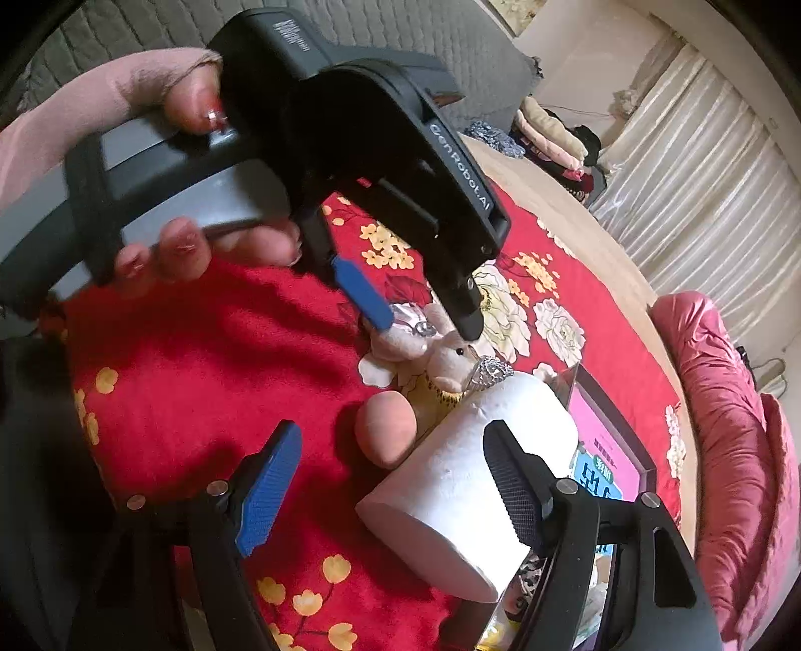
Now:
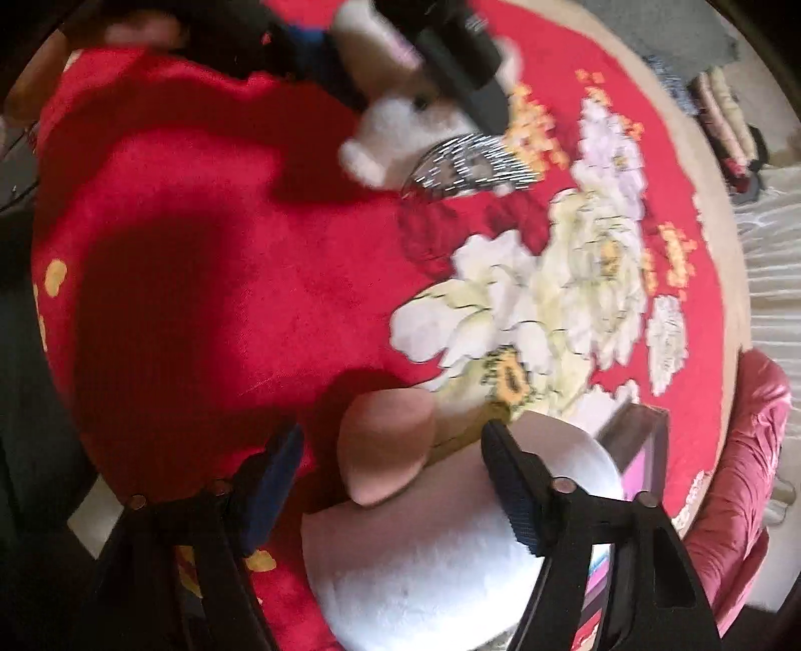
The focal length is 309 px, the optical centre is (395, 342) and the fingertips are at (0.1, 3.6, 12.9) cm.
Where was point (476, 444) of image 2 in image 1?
[450, 417]
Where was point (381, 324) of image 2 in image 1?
[354, 374]
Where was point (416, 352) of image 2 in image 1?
[380, 382]
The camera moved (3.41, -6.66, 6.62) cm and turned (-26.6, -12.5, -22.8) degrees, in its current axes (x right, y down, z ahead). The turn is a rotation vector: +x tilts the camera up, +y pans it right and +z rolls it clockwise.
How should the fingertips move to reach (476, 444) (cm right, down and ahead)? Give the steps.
Same point in image 1: (450, 417)
Lens distortion: small
Without the rotation = (450, 417) rotated by (26.6, 12.5, 22.8) degrees = (515, 305)
Shift in y = 305 - 444 = -139 px
Pixels from centre = 305 - 342 = -37 px
Depth = (focal length * move down - pixels from centre * move ahead) / shift = (309 * (-6.66) - (-37) * 6.62) / (-139) = (-2057.94 - (-244.94)) / (-139) = -1813 / (-139) = 13.0 cm
Right of the camera ≈ 3.7 cm
Down from the camera ≈ 4.6 cm
From the fingertips = (right, down, depth) - fingertips = (3.7, 4.6, 13.0) - (0.1, 3.6, 12.9) = (3.6, 1.0, 0.1) cm
Would the fingertips close on that exact spot? maybe
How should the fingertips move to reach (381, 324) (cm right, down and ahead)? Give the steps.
Same point in image 1: (354, 374)
Lens distortion: small
Without the rotation = (354, 374) rotated by (26.6, 12.5, 22.8) degrees = (441, 223)
Shift in y = 223 - 324 = -101 px
Pixels from centre = 223 - 342 = -119 px
Depth = (focal length * move down - pixels from centre * move ahead) / shift = (309 * (-6.66) - (-119) * 6.62) / (-101) = (-2057.94 - (-787.78)) / (-101) = -1270.16 / (-101) = 12.6 cm
Right of the camera = (x - centre x) * depth / focal length = (381 - 395) * 12.6 / 309 = -0.6 cm
Down from the camera = (y - centre y) * depth / focal length = (324 - 342) * 12.6 / 309 = -0.7 cm
From the fingertips = (right, down, depth) - fingertips = (-0.6, -0.7, 12.6) - (0.1, 3.6, 12.9) = (-0.7, -4.3, -0.3) cm
Would the fingertips close on that exact spot? no
